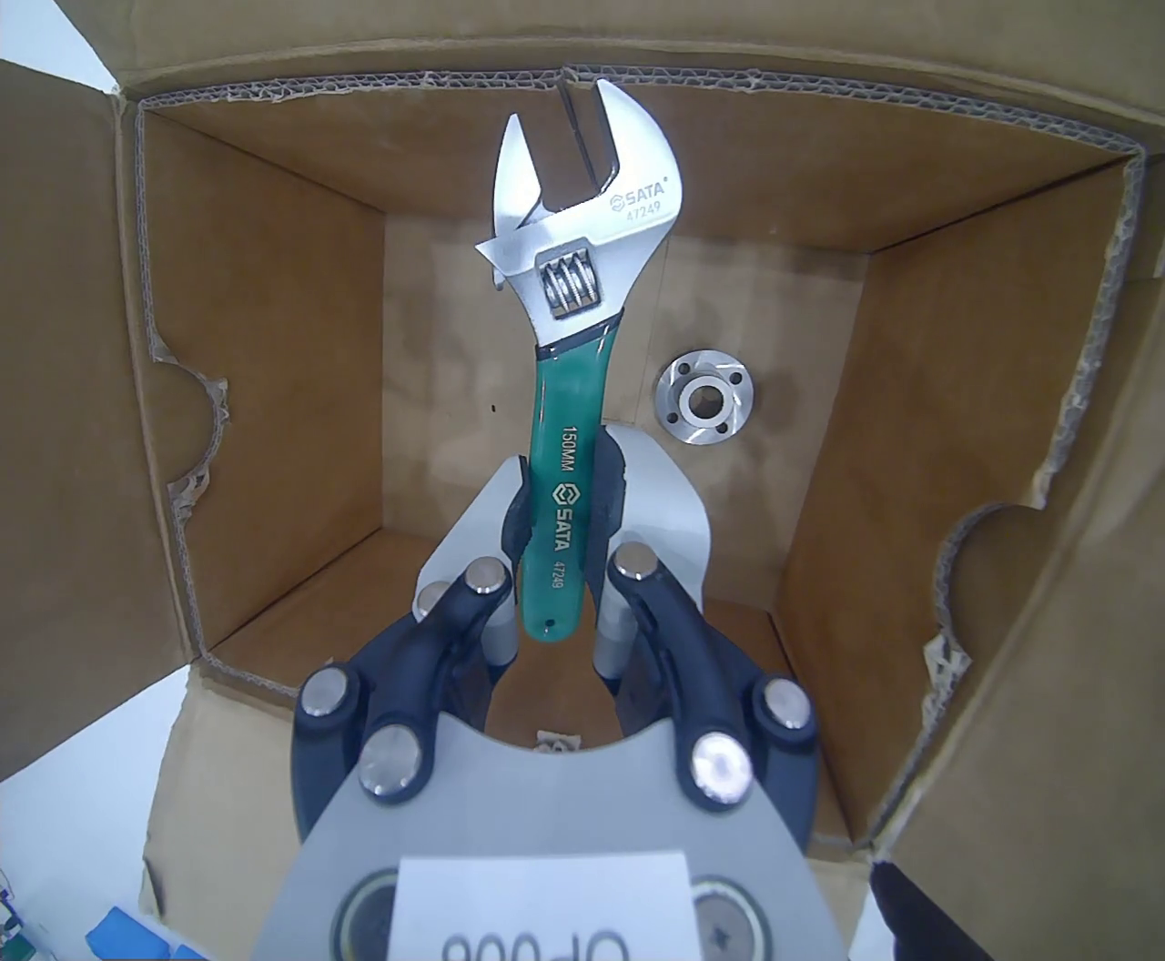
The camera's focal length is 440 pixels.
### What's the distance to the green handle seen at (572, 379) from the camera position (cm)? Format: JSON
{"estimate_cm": 11.4}

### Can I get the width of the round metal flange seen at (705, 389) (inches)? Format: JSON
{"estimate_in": 2.3}

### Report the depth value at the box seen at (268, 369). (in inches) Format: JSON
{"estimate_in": 8.4}

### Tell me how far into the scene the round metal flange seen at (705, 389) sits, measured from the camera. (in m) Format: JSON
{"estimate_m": 0.267}

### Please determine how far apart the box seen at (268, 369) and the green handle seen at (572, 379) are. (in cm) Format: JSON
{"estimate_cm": 17.9}

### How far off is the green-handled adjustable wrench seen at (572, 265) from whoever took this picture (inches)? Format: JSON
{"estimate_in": 4.1}

